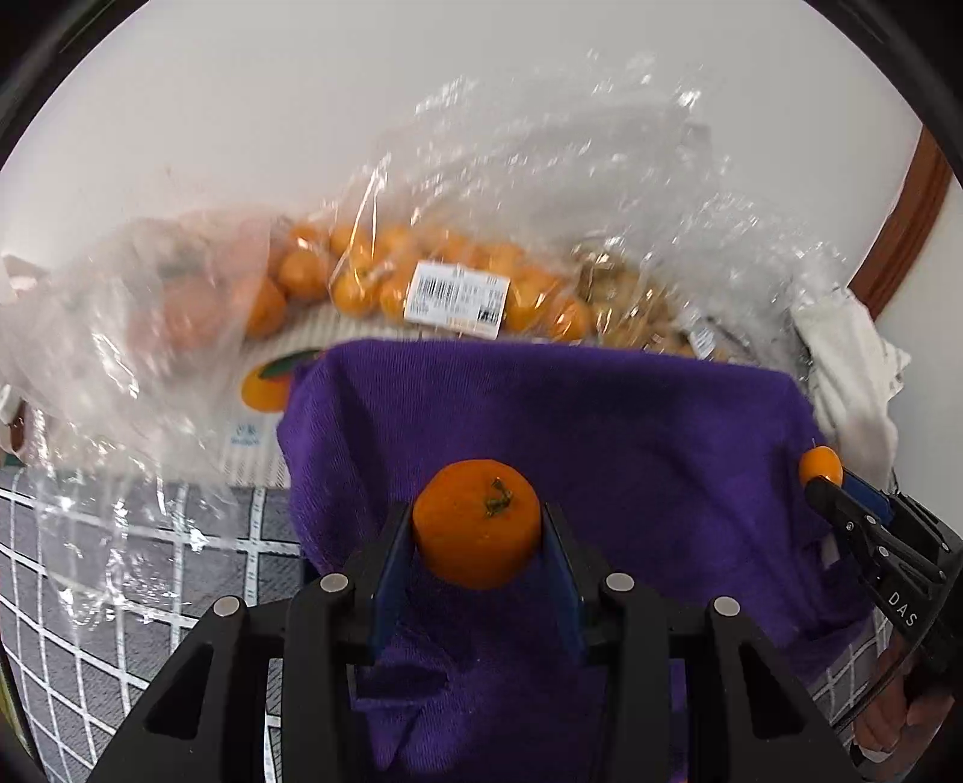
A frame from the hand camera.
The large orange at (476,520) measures four centimetres across.
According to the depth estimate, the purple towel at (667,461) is nineteen centimetres from the camera.
